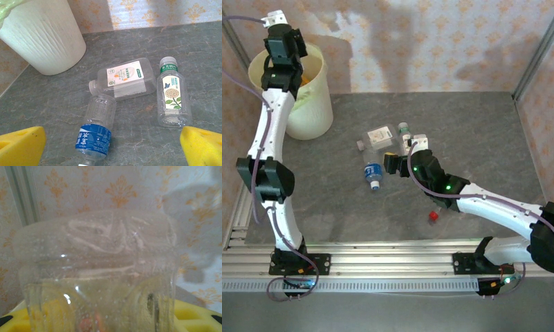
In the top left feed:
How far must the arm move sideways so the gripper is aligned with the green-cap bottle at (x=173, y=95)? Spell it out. Right eleven centimetres.
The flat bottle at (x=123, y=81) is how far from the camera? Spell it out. Thirty-two centimetres.
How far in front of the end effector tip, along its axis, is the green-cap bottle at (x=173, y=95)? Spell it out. Fifteen centimetres.
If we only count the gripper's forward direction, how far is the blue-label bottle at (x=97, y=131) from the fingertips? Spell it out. Twelve centimetres.
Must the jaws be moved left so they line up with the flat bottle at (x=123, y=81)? Nope.
